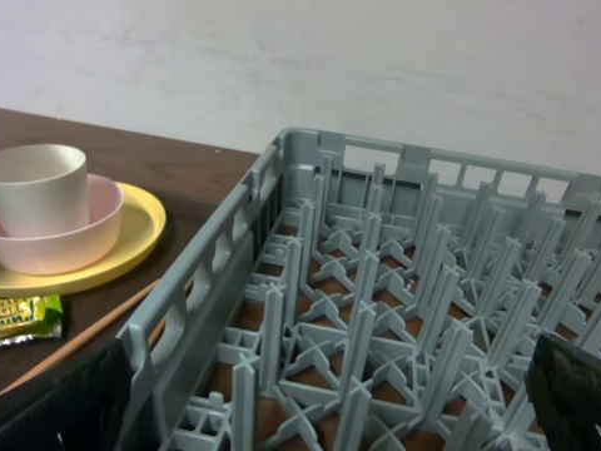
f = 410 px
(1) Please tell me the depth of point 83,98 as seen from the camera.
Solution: 66 cm or so.
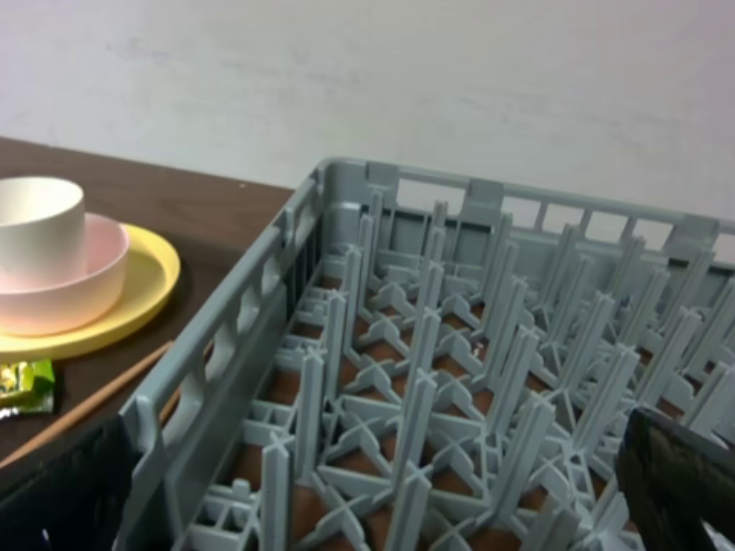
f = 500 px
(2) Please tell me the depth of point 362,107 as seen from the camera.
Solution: 56 cm or so.
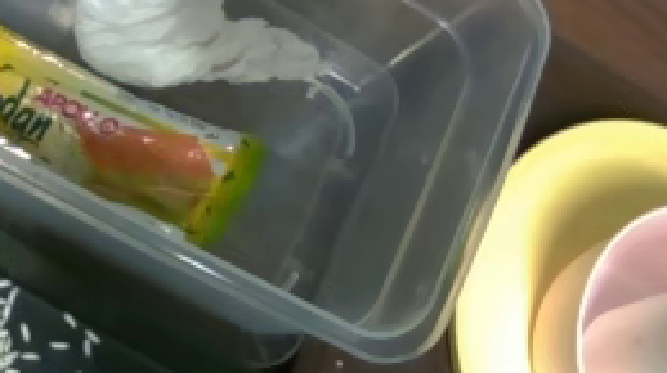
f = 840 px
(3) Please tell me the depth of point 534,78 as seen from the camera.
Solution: 27 cm or so.
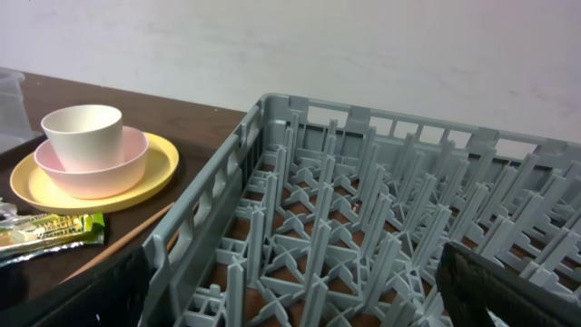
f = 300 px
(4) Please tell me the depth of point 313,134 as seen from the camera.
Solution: 46 cm or so.
